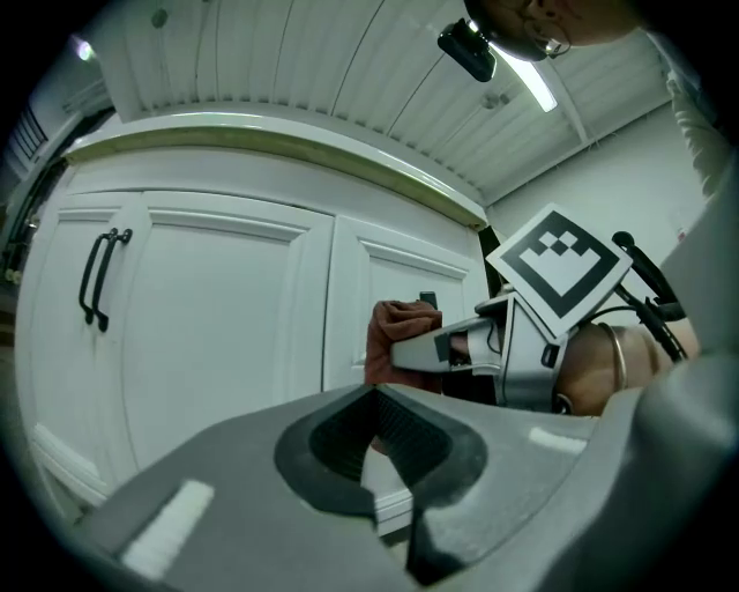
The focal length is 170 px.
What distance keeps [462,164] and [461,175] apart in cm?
18.1

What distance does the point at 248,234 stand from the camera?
177 millimetres

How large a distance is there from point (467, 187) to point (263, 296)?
117.55 inches

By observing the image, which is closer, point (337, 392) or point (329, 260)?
point (337, 392)

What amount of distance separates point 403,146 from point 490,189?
4.982 feet

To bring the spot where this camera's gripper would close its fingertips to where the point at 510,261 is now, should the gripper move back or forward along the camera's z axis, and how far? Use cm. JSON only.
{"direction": "back", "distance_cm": 2.4}

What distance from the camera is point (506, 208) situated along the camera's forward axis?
203.7cm

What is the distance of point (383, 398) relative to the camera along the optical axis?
9.6cm

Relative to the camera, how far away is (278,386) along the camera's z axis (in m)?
0.159

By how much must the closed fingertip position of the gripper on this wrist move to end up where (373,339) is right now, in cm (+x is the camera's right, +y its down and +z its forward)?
(-0.4, -1.2, 5.6)

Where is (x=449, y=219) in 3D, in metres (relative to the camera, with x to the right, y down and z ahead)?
(0.176, -0.171, 0.345)

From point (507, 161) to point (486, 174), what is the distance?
0.350m

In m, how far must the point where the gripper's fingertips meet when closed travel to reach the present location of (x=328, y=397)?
0.038

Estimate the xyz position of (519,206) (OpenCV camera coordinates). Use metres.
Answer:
(2.132, -1.294, 1.865)

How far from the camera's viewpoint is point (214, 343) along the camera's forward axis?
0.142m

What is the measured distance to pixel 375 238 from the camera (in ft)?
0.778

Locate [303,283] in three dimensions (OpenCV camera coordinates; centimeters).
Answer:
(-7.6, -1.5, 19.0)

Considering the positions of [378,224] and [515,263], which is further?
[378,224]

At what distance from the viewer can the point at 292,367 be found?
16.8cm

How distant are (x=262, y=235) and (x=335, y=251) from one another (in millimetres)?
92

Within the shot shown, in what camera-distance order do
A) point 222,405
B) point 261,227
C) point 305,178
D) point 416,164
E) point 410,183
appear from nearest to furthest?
point 222,405 → point 261,227 → point 305,178 → point 410,183 → point 416,164

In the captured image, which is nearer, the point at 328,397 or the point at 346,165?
the point at 328,397

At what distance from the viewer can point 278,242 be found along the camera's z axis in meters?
0.193

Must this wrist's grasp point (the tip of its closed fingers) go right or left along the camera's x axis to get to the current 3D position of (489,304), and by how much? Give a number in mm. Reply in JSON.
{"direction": "right", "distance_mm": 60}

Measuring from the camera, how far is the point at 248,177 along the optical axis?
184mm

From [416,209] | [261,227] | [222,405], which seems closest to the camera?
[222,405]

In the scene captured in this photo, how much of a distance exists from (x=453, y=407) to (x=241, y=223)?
0.260m
